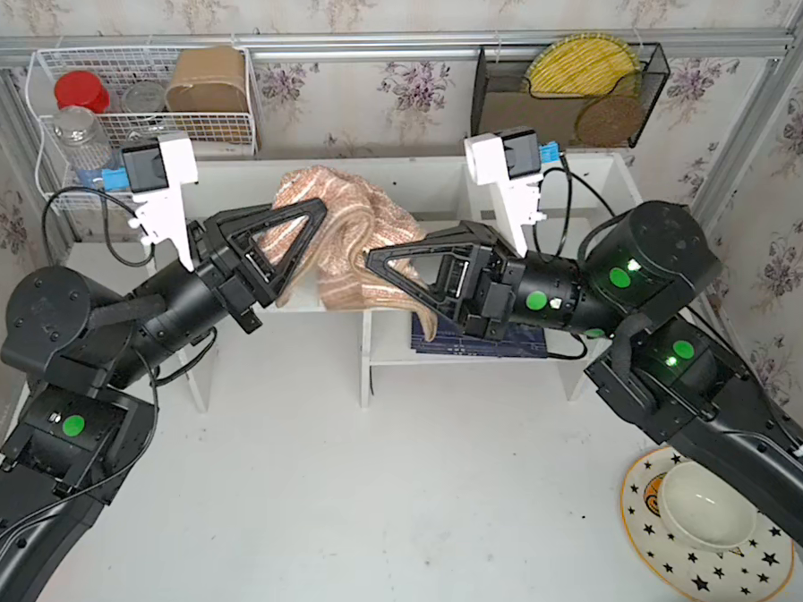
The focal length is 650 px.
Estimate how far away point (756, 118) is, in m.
1.060
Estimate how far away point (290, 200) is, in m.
0.489
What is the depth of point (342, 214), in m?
0.467
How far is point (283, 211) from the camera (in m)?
0.480
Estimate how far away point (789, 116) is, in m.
1.022
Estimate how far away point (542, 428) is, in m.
0.971
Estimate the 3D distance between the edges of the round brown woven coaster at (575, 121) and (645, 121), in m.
0.106
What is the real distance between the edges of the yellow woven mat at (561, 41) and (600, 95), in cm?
10.5
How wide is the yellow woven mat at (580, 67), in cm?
12.7
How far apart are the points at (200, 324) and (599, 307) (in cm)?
29.5
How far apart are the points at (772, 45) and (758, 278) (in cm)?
37.6
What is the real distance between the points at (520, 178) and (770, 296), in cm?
84.3
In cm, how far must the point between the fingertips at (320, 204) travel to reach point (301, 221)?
2.1
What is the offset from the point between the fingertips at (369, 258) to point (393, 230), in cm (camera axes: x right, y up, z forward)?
1.8, 2.1, -0.1
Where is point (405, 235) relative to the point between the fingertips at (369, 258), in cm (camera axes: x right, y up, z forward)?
2.7, 1.6, -0.3
